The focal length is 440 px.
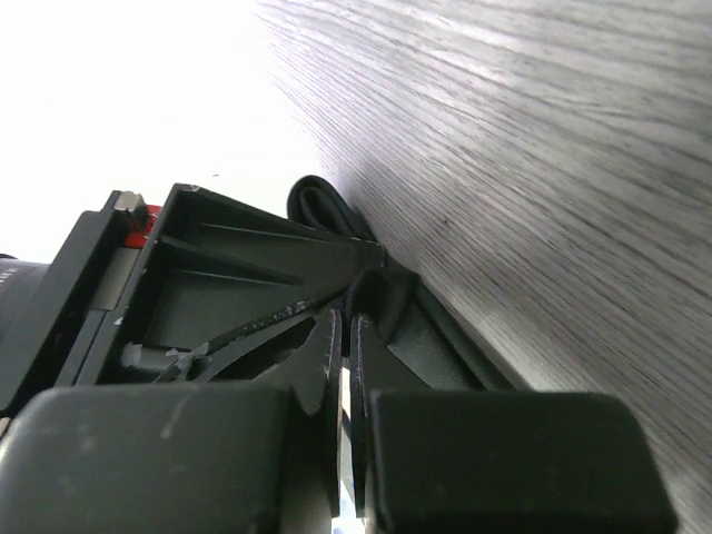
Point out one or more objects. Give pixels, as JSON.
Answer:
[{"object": "tie", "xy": [317, 206]}]

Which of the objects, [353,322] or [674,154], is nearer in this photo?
[674,154]

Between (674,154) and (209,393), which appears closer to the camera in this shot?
(209,393)

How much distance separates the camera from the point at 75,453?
1.24 inches

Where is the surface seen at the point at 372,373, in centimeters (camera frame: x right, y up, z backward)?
(0.3, -2.2, -8.9)

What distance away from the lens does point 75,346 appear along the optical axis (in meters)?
0.121

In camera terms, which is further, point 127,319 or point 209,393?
point 127,319

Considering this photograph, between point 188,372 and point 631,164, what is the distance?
0.118m

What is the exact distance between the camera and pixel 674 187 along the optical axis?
0.066 m

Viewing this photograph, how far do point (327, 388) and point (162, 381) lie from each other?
0.206 feet

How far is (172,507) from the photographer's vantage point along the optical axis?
29 mm

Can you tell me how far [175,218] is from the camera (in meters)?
0.153

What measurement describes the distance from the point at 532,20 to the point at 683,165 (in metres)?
0.038

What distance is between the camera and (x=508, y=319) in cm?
11.4

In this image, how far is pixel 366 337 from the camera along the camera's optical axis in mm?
113

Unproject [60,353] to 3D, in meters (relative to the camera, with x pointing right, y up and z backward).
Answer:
(-0.085, -0.025, -0.124)

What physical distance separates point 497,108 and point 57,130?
633 millimetres

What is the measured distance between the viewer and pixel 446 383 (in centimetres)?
13.8
